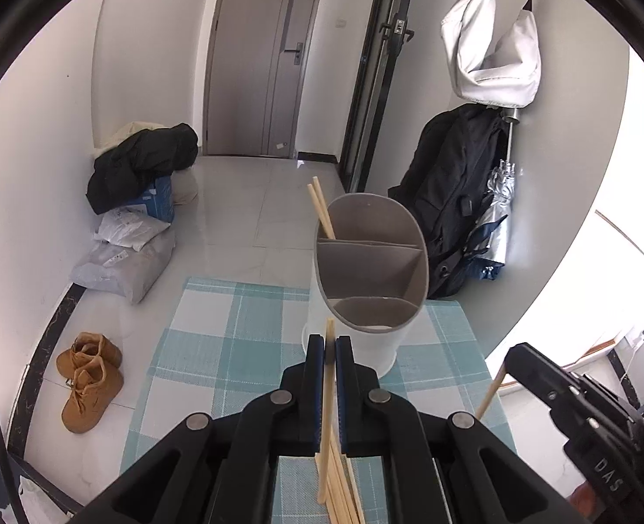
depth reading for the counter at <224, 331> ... 313 millimetres
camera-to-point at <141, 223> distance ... 924 millimetres
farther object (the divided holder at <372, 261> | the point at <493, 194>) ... the point at <493, 194>
